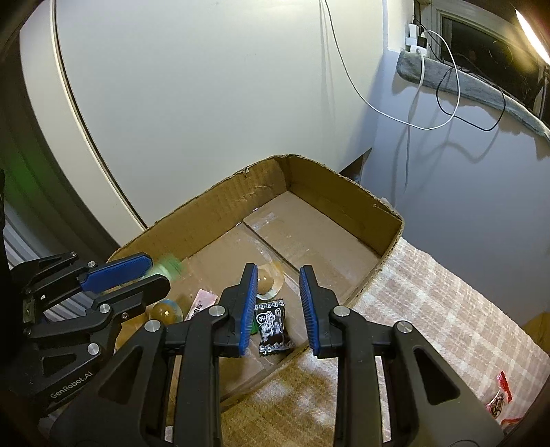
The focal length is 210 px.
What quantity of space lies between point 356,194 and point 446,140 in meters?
0.448

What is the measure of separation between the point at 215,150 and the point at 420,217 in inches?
25.73

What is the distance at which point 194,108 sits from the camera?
20.0cm

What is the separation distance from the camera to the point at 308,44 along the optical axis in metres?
0.241

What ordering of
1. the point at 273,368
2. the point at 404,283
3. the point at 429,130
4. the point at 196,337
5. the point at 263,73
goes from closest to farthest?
the point at 196,337 → the point at 273,368 → the point at 404,283 → the point at 263,73 → the point at 429,130

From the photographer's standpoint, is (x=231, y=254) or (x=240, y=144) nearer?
(x=231, y=254)

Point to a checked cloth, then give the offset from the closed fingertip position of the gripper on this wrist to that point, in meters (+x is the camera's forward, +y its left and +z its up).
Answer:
(429, 292), offset (0.043, -0.162, -0.044)

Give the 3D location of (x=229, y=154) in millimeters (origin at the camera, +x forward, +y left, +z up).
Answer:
(272, 62, 84)

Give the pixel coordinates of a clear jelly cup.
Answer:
[266, 280]

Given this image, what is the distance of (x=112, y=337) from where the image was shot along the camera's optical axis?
69 mm

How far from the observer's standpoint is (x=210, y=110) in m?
0.215

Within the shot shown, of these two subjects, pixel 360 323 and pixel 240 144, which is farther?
pixel 240 144

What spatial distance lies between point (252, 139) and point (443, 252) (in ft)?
2.330

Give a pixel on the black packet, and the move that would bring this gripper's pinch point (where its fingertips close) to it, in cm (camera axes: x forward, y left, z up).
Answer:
[271, 326], offset (3.4, 0.5, -5.6)

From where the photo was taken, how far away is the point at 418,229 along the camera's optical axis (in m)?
0.614

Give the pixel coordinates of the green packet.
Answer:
[168,266]

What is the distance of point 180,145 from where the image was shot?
214 millimetres

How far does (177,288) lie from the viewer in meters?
0.202

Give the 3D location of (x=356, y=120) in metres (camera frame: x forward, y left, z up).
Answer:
(0.451, -0.195, 0.234)

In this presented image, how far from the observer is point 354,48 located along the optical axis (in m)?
0.305

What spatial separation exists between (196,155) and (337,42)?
31.5 cm
